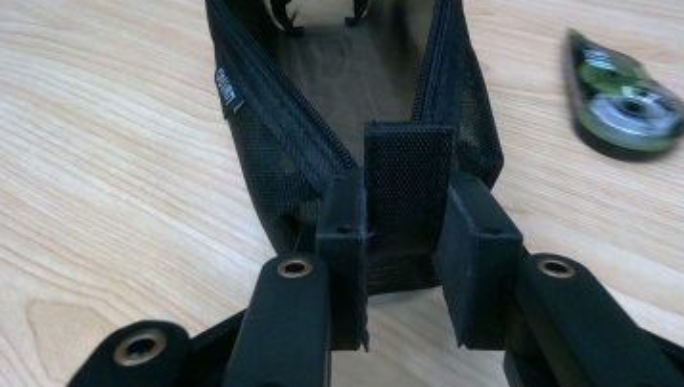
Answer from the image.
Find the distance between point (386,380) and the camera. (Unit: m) 0.134 meters
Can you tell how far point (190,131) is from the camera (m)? 0.217 meters
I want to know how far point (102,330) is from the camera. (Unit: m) 0.151 meters
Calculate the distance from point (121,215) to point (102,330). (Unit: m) 0.052 meters
